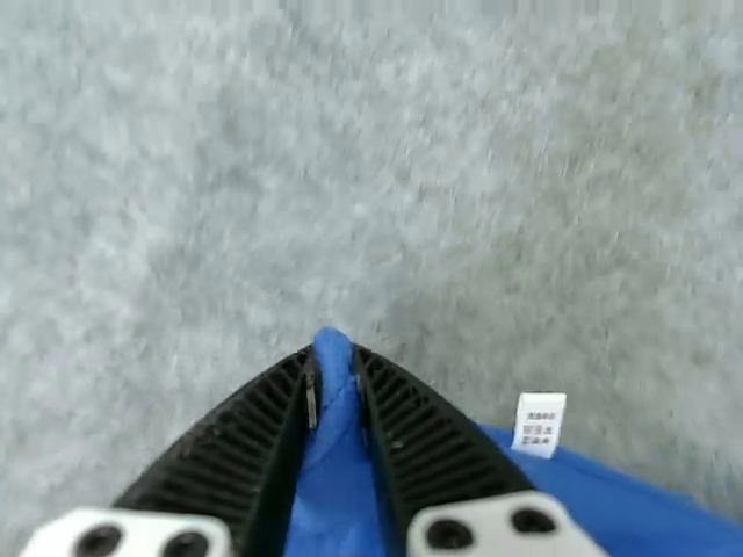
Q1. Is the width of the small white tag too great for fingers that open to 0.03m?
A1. No

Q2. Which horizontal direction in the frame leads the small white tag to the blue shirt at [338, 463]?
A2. Left

